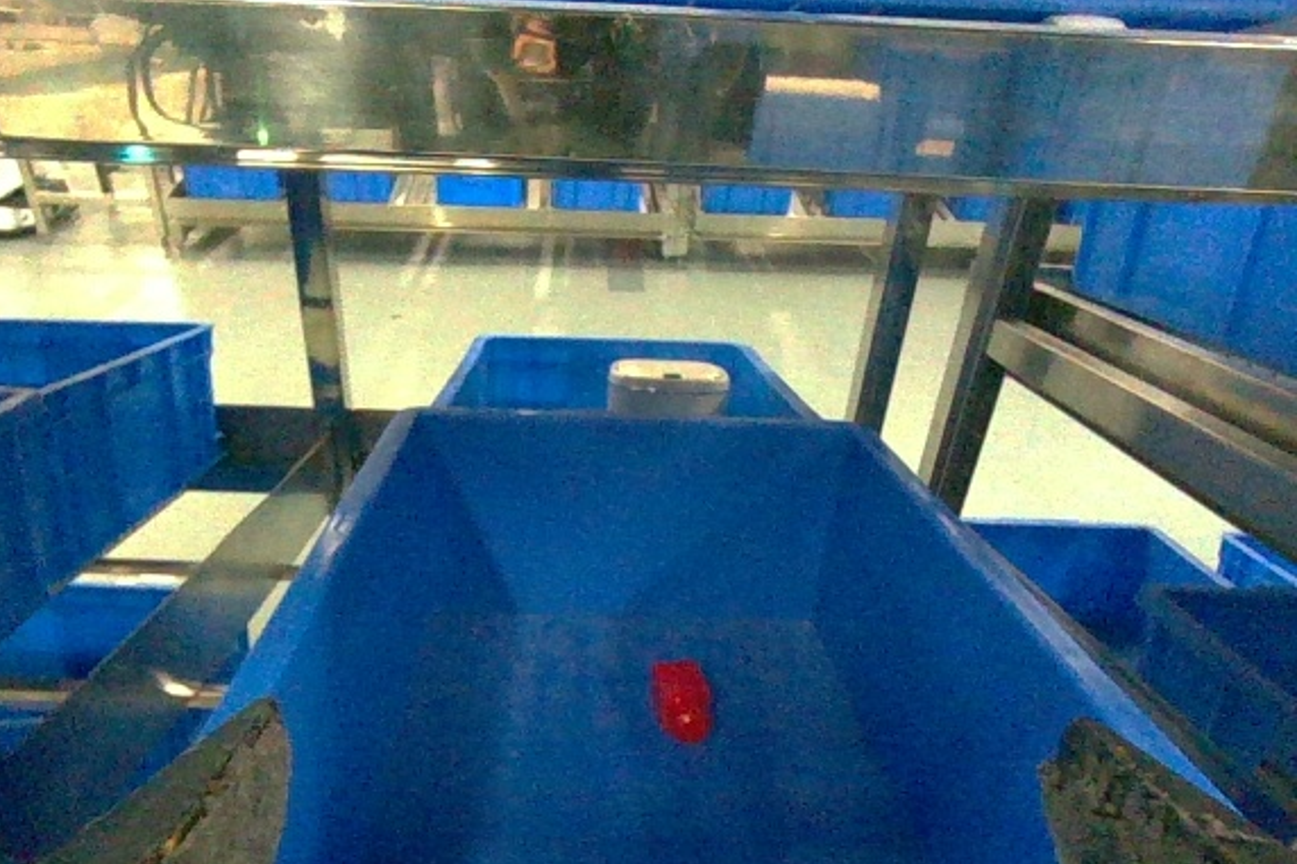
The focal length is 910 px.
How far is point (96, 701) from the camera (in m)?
0.56
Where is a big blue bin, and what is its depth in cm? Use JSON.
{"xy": [472, 640], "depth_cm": 70.0}
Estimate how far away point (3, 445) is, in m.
0.67
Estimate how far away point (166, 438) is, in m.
0.99
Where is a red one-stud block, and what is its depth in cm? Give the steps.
Location: (679, 685)
Endpoints: (654, 701), (710, 701)
Span in the image = 710 - 654 = 56 px
Real span ≈ 3.8 cm
Distance = focal length · real span / span in the image = 910 · 3.8 / 56 = 61.8 cm
